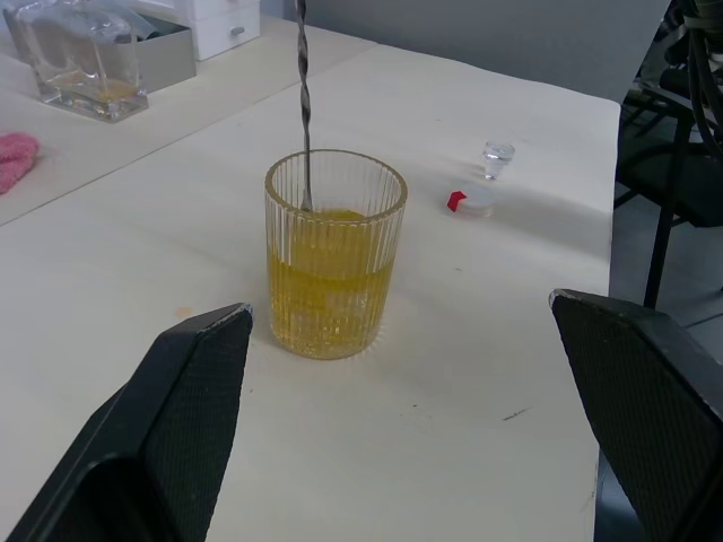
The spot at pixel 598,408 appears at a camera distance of 0.083 meters.
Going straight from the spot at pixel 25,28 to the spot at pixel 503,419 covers 0.506 meters.
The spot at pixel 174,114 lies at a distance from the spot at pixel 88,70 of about 0.082 meters.
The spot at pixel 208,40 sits 0.571 meters from the camera.
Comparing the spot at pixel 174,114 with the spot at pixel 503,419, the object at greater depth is the spot at pixel 174,114.
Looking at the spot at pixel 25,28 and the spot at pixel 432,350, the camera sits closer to the spot at pixel 432,350.
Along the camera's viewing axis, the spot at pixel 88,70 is 0.402 meters out.
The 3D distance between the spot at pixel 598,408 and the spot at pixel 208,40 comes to 0.634 meters.
